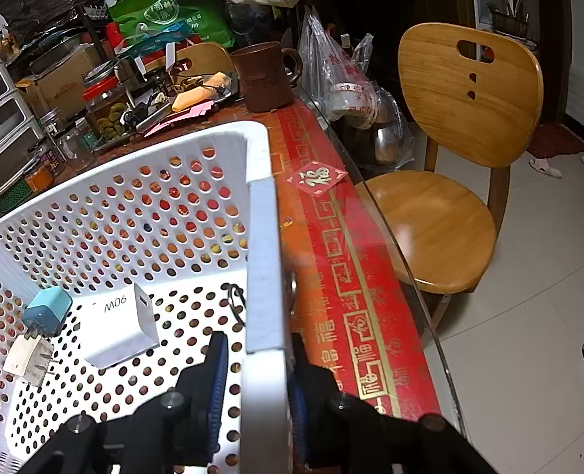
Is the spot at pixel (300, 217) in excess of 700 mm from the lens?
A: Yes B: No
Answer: B
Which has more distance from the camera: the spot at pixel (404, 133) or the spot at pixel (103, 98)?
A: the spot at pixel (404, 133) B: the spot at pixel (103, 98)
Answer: A
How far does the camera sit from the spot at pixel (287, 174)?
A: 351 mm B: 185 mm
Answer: A
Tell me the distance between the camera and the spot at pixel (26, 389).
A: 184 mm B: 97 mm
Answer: A
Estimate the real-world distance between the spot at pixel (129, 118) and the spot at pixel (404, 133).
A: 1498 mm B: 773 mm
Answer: B
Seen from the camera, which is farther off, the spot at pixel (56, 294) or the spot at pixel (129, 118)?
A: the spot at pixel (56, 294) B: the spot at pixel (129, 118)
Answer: B
